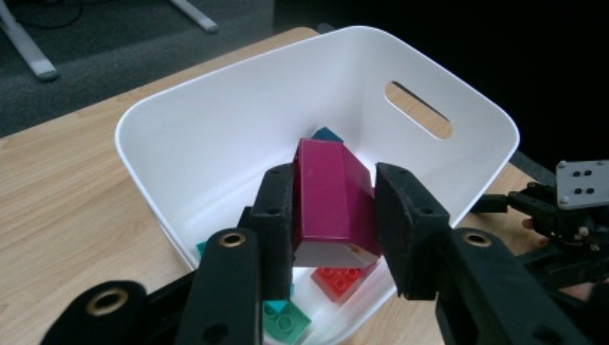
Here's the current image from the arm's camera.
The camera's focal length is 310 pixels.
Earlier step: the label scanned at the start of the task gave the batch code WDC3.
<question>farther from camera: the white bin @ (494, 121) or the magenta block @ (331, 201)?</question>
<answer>the white bin</answer>
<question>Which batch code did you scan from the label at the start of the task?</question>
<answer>WDC3</answer>
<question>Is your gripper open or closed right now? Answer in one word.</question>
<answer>Closed</answer>
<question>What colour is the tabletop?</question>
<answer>Light wood brown</answer>
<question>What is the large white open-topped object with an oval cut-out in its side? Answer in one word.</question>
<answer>Bin</answer>
